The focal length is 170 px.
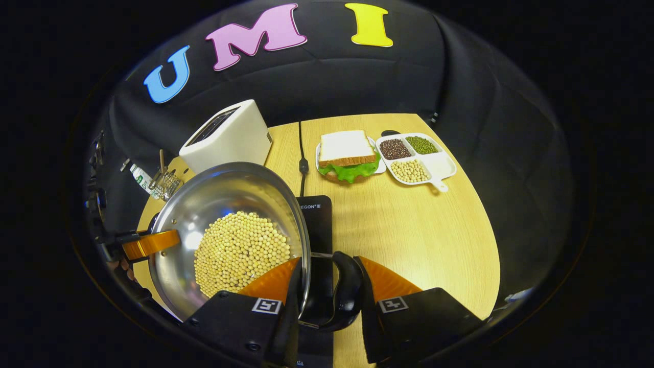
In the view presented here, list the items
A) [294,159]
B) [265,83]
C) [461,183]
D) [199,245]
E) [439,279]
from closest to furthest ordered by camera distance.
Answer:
[439,279], [199,245], [461,183], [294,159], [265,83]

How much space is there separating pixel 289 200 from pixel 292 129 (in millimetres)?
419

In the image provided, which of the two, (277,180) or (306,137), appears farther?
(306,137)

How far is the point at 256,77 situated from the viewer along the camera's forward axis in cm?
44.7

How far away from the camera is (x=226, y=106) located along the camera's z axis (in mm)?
519

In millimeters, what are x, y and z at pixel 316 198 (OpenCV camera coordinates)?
(-16, 18, 245)

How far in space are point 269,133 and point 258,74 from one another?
32.5 cm

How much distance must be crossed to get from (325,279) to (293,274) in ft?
0.289

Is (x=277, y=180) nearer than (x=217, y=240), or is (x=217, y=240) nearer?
(x=277, y=180)

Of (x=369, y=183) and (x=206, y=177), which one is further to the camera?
(x=369, y=183)

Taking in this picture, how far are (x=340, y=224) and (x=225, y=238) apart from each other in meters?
0.181

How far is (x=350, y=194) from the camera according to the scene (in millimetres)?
292

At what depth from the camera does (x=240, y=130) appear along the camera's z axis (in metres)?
0.279

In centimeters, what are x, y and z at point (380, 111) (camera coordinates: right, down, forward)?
(22.8, -37.1, 61.1)

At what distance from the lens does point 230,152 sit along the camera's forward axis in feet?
0.834

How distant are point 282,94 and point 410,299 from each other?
698 mm

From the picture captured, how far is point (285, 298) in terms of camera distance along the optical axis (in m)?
0.070

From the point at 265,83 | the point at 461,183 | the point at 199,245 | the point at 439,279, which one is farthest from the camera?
the point at 265,83

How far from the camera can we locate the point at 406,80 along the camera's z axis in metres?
0.482

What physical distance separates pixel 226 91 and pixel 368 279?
0.771 meters

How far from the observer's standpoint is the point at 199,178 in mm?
192

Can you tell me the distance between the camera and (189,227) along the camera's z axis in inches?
7.61

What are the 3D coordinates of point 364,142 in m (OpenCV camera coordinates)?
(0.072, -0.102, 0.311)
